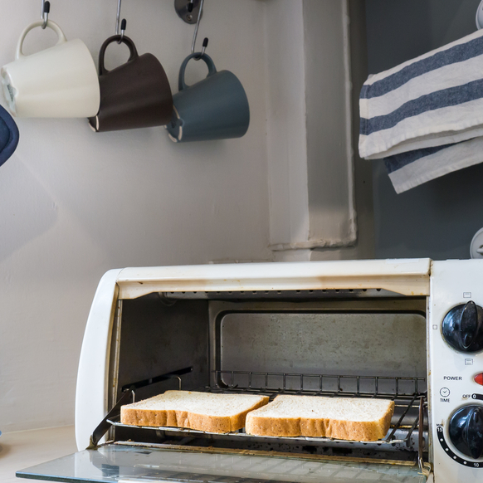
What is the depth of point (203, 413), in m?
0.697
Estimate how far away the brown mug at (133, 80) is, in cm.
107.8
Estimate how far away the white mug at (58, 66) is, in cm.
99.3
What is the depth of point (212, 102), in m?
1.161
